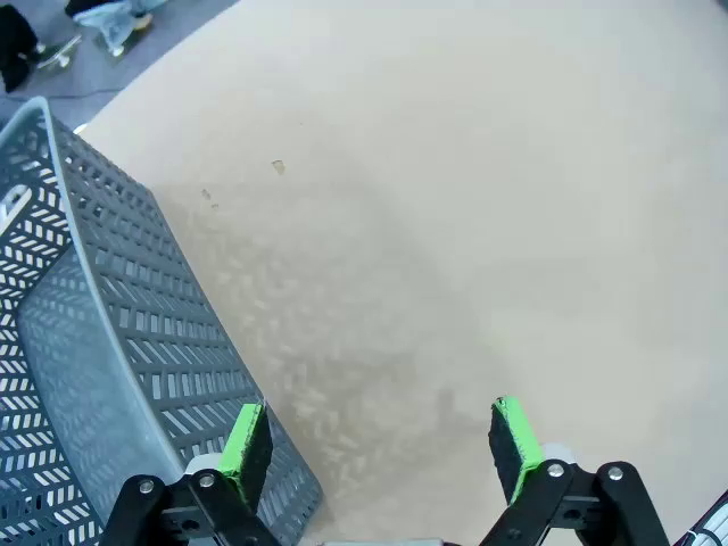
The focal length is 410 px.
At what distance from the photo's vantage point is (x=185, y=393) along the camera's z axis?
0.173 m

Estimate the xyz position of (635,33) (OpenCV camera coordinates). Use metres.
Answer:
(0.235, -0.211, 0.257)

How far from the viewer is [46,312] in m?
0.289

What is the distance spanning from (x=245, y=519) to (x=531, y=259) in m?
0.221

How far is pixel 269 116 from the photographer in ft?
0.944

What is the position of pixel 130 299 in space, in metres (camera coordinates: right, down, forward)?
(-0.111, 0.011, 0.173)

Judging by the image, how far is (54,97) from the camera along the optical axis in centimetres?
152.8

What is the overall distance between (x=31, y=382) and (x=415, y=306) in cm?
34.4

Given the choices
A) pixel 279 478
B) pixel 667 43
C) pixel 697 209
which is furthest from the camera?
pixel 667 43

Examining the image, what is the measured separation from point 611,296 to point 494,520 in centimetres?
16.1

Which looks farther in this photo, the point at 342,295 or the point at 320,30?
the point at 320,30

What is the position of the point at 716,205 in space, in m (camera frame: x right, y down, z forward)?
(0.265, -0.054, 0.226)

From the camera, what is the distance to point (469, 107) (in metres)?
0.266

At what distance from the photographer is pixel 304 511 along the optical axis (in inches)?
7.98

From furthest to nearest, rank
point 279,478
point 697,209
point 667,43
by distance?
1. point 667,43
2. point 697,209
3. point 279,478

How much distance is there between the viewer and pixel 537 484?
0.083 m

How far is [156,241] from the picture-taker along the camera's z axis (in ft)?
0.801

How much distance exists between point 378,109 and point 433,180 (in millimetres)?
67

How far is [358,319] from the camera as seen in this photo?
25.4cm

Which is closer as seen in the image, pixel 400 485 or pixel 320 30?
pixel 400 485

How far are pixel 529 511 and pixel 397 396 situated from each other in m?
0.170

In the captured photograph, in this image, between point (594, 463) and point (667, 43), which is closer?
point (594, 463)

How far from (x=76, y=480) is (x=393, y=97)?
0.404 metres
